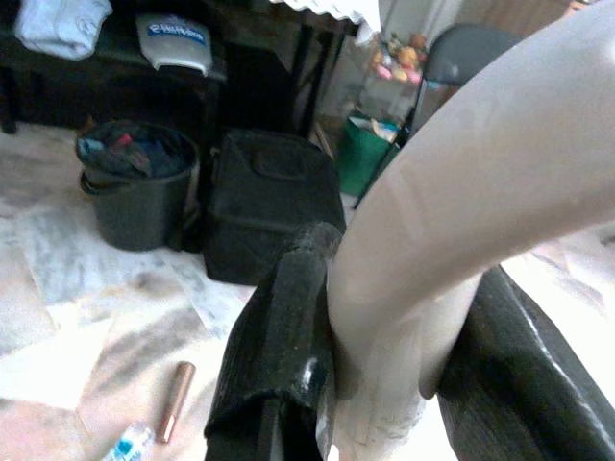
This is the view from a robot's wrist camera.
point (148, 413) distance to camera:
29.7 inches.
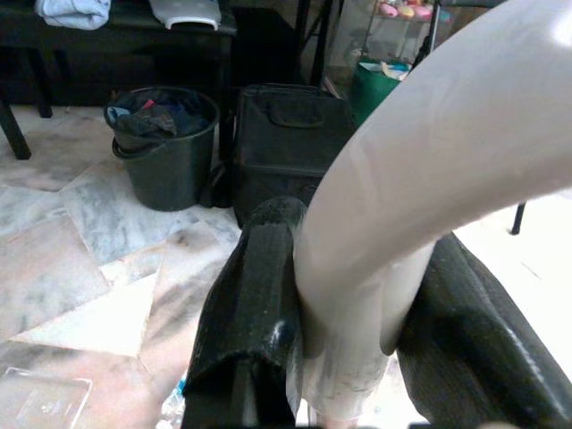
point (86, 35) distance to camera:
33.3 inches.
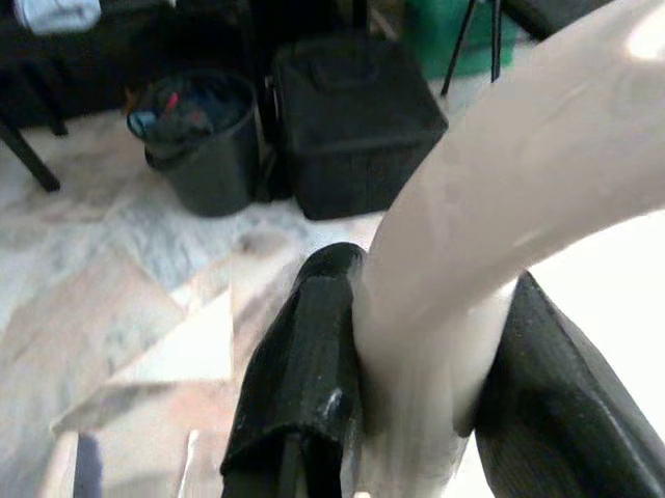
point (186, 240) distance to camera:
39.0 inches.
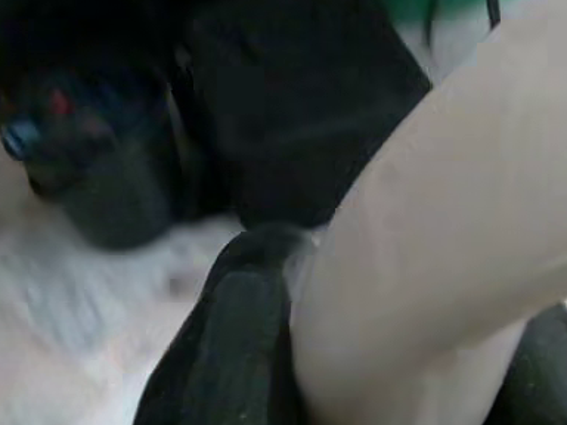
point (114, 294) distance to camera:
39.2 inches.
